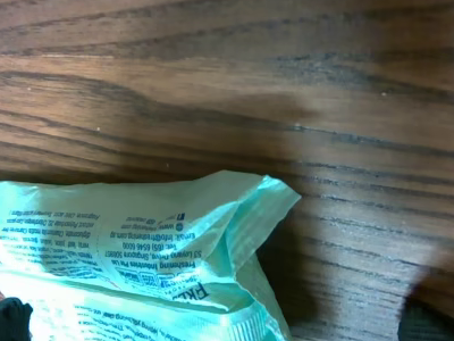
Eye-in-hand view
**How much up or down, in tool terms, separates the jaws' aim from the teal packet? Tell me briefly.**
It's 2.1 cm up.

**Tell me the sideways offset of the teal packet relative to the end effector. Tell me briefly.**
Best guess: 2.2 cm to the left.

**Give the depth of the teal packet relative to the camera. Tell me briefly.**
About 8.3 cm.

